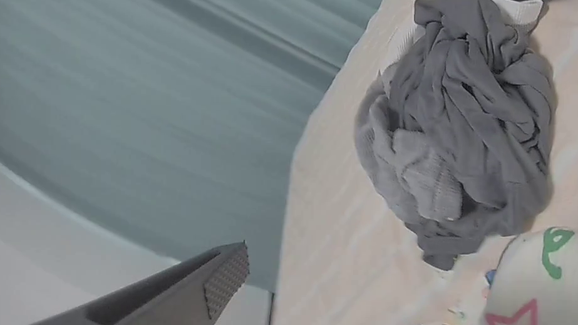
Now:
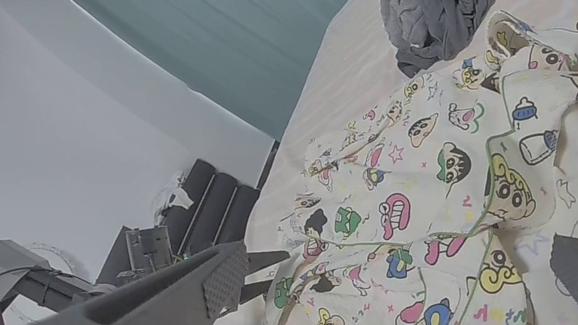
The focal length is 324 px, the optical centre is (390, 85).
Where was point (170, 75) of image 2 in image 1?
[133, 243]
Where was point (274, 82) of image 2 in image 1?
[250, 229]
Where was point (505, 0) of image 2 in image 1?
out of view
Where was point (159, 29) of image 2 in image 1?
[109, 195]
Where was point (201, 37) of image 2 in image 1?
[157, 196]
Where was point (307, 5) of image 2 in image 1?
[264, 137]
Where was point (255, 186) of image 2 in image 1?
out of view
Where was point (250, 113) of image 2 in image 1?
hidden
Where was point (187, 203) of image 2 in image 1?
out of view
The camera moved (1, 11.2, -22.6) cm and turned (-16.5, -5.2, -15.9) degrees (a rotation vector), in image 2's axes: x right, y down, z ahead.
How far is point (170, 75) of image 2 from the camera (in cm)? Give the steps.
In image 1: (133, 243)
Lens distortion: too large to triangulate
Estimated depth ≈ 214.6 cm
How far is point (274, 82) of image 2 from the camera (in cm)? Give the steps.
In image 1: (250, 229)
Lens distortion: too large to triangulate
Estimated depth ≈ 218.4 cm
